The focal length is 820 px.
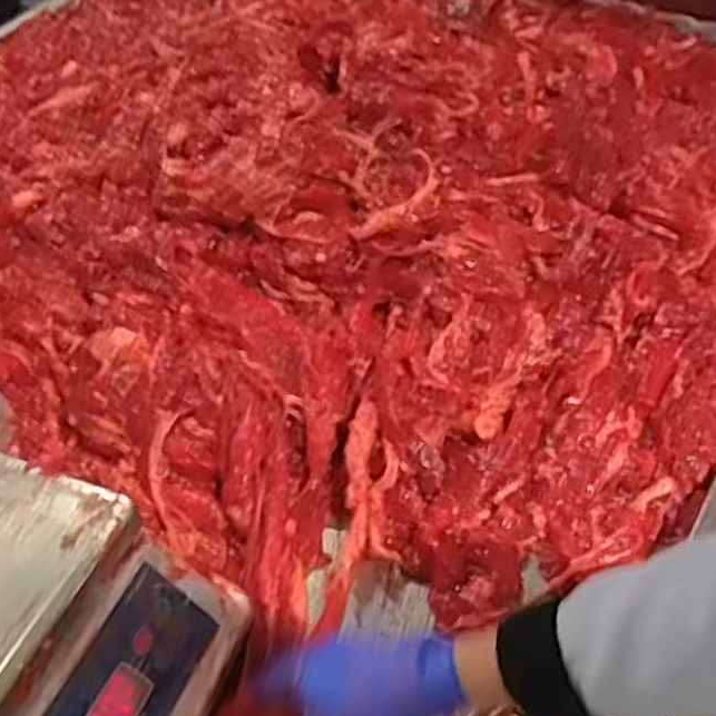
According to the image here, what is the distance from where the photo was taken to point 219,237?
73.7 centimetres

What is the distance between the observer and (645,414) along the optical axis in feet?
2.184

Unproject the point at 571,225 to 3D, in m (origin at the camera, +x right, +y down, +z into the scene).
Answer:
(0.191, -0.114, 0.752)

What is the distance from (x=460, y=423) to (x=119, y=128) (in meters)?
0.459

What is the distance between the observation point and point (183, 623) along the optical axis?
52.1 centimetres

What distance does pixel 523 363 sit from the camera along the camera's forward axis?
2.223 ft

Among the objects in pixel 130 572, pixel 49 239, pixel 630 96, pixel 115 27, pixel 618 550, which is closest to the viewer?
pixel 130 572

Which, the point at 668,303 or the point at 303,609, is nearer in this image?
the point at 303,609

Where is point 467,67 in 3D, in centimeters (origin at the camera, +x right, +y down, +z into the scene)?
(10.2, -26.5, 80.5)

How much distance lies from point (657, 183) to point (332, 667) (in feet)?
1.815

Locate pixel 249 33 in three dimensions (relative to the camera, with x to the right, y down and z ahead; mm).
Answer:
(-107, -317, 869)

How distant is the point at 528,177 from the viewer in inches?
30.16

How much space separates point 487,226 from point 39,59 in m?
0.623

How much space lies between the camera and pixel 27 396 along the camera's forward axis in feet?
2.291

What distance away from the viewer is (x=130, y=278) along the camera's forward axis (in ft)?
2.339

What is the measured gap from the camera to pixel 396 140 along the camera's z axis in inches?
28.80

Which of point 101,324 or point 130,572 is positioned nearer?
point 130,572

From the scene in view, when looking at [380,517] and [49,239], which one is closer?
[380,517]

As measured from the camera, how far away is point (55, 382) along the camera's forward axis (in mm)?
699

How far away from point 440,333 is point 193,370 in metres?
0.203

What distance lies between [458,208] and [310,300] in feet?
0.484

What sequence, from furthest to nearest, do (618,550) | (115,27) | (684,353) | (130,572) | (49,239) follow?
(115,27) > (49,239) > (684,353) > (618,550) > (130,572)

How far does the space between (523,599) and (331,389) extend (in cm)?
22.1
